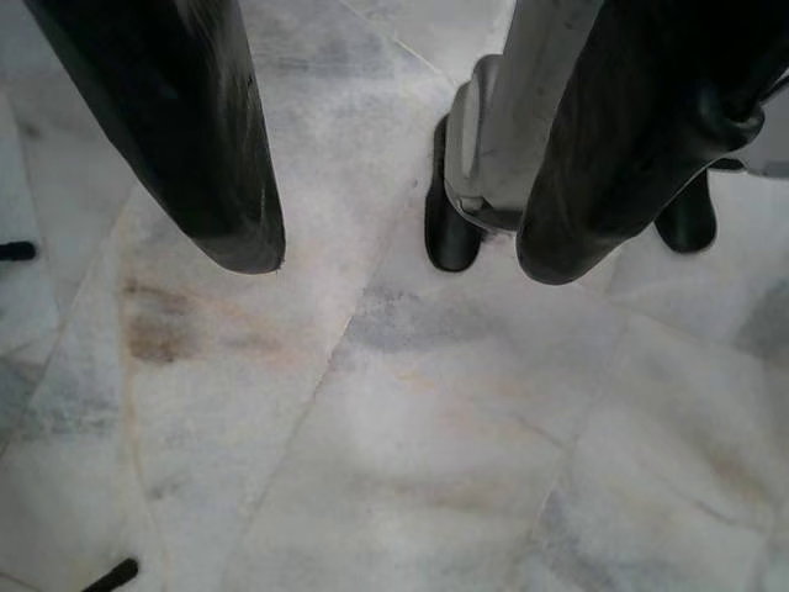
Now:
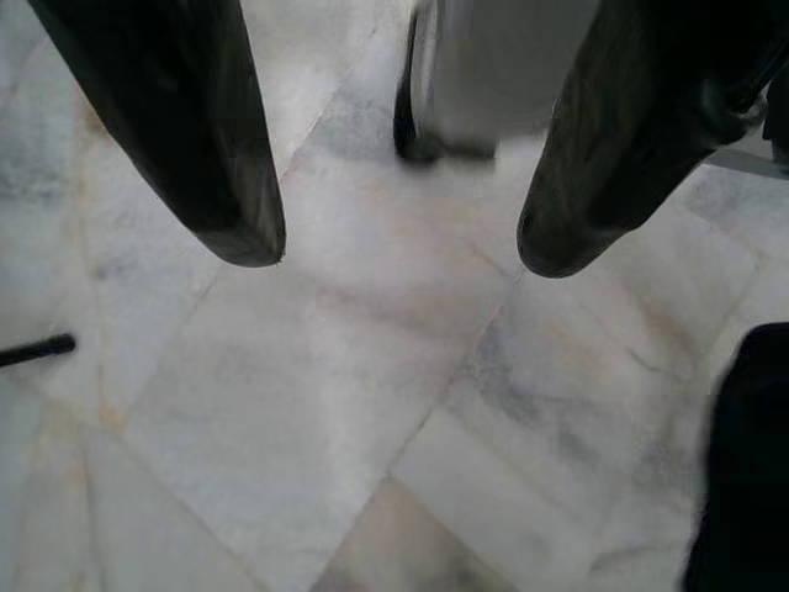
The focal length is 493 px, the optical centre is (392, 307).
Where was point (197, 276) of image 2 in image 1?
[251, 485]
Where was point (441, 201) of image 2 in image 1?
[484, 379]
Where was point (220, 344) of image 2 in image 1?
[280, 551]
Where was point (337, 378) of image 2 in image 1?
[402, 571]
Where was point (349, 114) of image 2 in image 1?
[382, 307]
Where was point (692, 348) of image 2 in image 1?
[768, 493]
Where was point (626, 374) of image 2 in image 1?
[702, 530]
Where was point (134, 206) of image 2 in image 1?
[183, 424]
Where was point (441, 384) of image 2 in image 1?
[510, 565]
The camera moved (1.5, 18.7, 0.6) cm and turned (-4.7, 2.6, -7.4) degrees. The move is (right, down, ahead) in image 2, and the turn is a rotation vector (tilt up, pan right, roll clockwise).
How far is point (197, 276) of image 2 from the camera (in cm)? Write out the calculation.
In image 1: (251, 485)
Lens distortion: small
Without the rotation = (251, 485) rotated by (4.7, -2.6, 7.4) degrees = (211, 422)
Shift in y = 422 - 276 = 146 px
Pixels from centre = 422 - 307 = 115 px
Depth = (focal length * move down - pixels from centre * move ahead) / shift = (493 * 18.7 - 115 * 0.6) / 146 = (9219.1 - 69) / 146 = 9150.1 / 146 = 62.7 cm
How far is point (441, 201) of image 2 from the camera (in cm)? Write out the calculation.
In image 1: (484, 379)
Lens distortion: small
Without the rotation = (484, 379) rotated by (4.7, -2.6, 7.4) degrees = (453, 347)
Shift in y = 347 - 201 = 146 px
Pixels from centre = 347 - 307 = 40 px
Depth = (focal length * move down - pixels from centre * move ahead) / shift = (493 * 18.7 - 40 * 0.6) / 146 = (9219.1 - 24) / 146 = 9195.1 / 146 = 63.0 cm
